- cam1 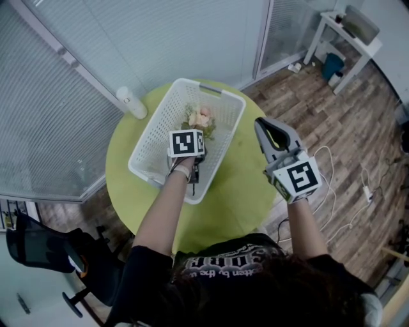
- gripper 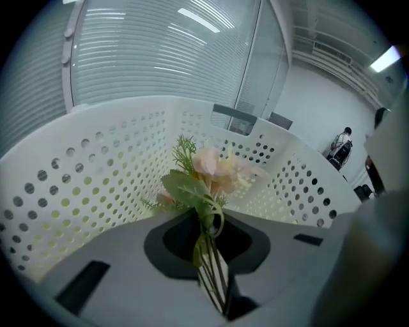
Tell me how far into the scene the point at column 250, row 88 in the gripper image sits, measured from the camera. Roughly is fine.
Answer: The depth is 83 centimetres.
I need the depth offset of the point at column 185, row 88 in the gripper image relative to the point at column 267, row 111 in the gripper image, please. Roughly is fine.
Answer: Just about -118 centimetres.
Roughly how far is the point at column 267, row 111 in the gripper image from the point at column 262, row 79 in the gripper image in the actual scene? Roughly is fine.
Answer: Estimated: 94 centimetres.
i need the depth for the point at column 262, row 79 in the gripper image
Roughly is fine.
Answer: That's 87 centimetres.
